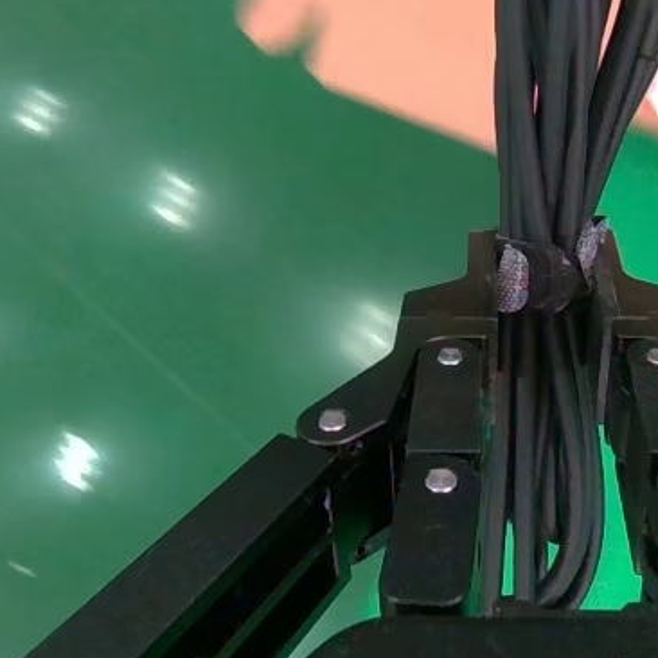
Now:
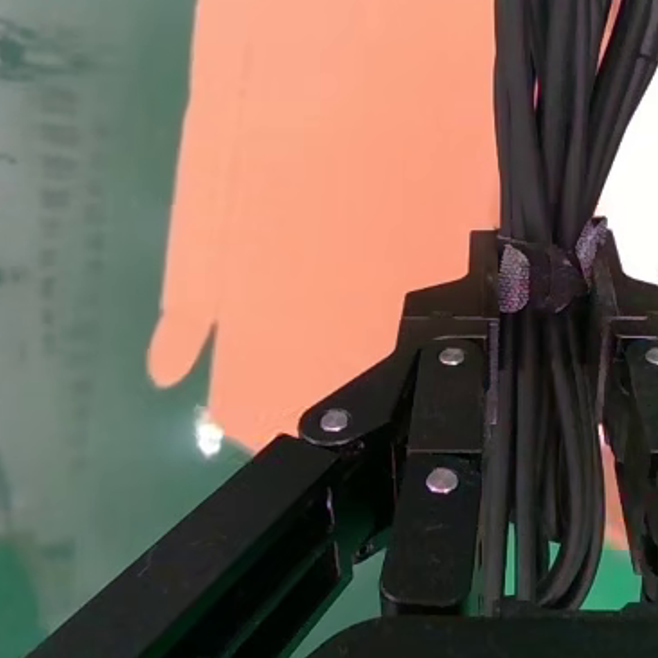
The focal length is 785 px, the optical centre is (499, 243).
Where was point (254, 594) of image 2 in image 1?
on the gripper
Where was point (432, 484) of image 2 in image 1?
on the gripper
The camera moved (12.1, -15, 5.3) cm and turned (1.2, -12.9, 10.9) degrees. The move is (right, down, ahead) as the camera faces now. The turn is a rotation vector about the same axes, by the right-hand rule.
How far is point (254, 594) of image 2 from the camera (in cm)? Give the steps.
Match in image 1: it moves with the camera, so can't triangulate
Depth by eye ≈ 8.7 cm
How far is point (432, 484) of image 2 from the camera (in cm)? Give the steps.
Match in image 1: it moves with the camera, so can't triangulate
Depth by eye ≈ 9.4 cm
